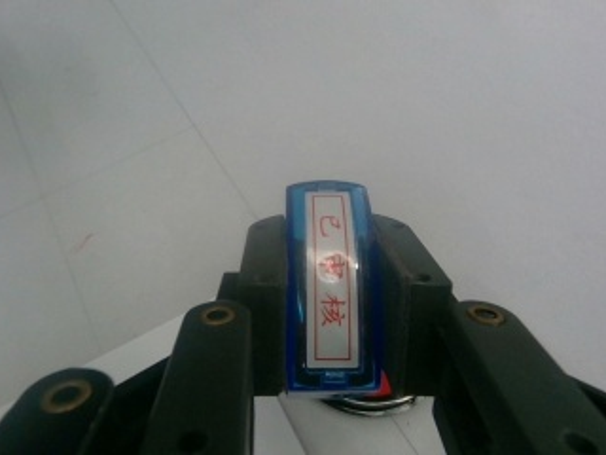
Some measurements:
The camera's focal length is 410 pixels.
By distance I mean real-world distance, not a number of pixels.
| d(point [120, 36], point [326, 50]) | 145 millimetres |
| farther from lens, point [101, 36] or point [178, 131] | point [101, 36] |
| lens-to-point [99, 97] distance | 255 millimetres |
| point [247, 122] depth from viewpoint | 242 millimetres |
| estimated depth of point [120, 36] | 283 millimetres |
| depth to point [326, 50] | 271 millimetres |
